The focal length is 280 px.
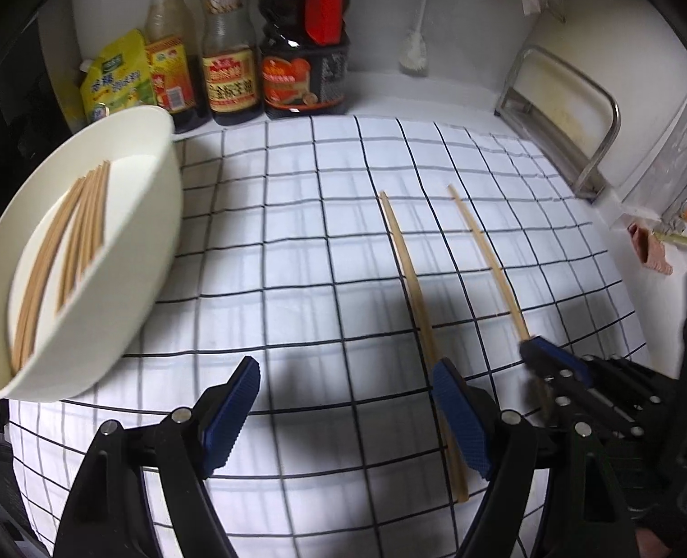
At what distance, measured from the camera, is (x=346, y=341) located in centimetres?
16.5

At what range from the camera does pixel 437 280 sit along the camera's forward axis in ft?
0.630

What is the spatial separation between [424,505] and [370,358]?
0.100 metres

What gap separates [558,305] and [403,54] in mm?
371

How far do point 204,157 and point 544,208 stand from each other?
37.0 cm

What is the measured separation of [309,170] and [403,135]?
0.359ft

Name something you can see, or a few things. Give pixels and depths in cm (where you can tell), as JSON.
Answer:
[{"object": "metal rack", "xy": [569, 121]}, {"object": "cloth", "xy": [303, 239], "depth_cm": 20.1}, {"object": "bowl", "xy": [136, 275], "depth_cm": 12.4}]

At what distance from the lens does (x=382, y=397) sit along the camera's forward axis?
15.0 centimetres

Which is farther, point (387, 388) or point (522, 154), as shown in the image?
point (522, 154)

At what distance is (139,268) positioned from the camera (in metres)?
0.126

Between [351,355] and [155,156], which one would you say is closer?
[351,355]

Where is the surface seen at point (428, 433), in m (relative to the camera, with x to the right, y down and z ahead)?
(0.050, 0.091, 0.139)

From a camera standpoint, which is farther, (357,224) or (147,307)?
(357,224)

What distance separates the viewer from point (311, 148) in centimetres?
24.9

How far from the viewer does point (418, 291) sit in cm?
18.6

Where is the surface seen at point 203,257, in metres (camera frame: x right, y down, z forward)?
(-0.104, -0.017, 0.187)

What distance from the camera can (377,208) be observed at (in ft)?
0.726

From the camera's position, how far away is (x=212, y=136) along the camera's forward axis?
0.243 m
